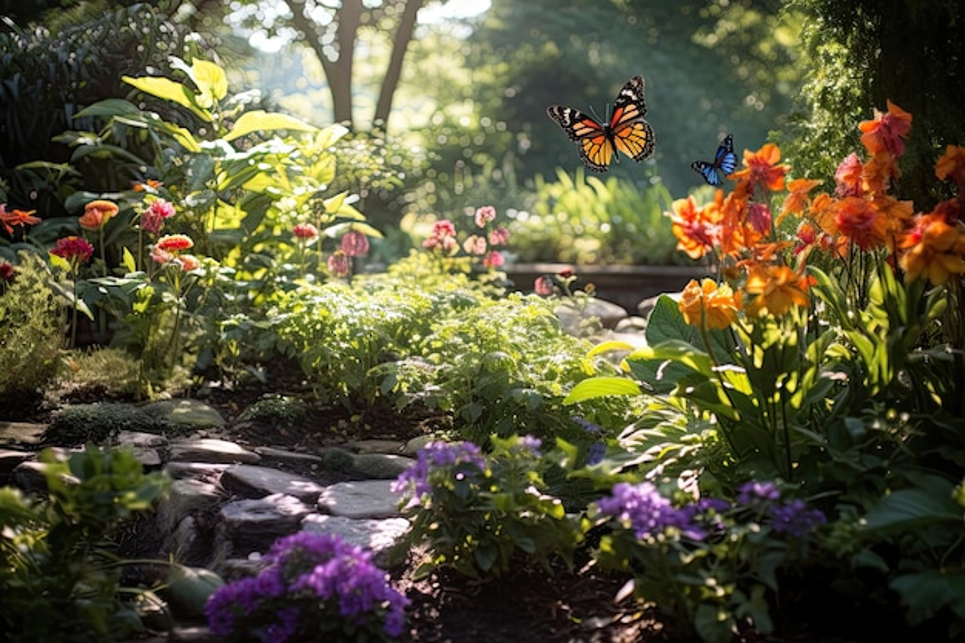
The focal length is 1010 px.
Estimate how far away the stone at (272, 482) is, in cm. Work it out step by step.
Edge pixels: (220, 478), (323, 489)
Real size ≈ 37.9 cm
Size in pixels = √((323 − 220)² + (489 − 478)²) = 104 px
Distance = focal length × real size ÷ size in pixels = 1010 × 37.9 ÷ 104 = 368.1 cm
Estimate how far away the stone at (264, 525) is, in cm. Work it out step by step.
Edge pixels: (217, 525), (310, 511)
Real size ≈ 31.2 cm
Size in pixels = √((310 − 217)² + (525 − 511)²) = 94 px
Distance = focal length × real size ÷ size in pixels = 1010 × 31.2 ÷ 94 = 335.2 cm
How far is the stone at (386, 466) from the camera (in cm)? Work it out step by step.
Edge pixels: (351, 463), (412, 463)
Real size ≈ 24.8 cm
Size in pixels = 412 − 351 = 61 px
Distance = focal length × real size ÷ size in pixels = 1010 × 24.8 ÷ 61 = 410.6 cm
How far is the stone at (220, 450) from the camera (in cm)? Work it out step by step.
Edge pixels: (169, 452), (259, 455)
Real size ≈ 35.5 cm
Size in pixels = √((259 − 169)² + (455 − 452)²) = 90 px
Distance = focal length × real size ÷ size in pixels = 1010 × 35.5 ÷ 90 = 398.4 cm
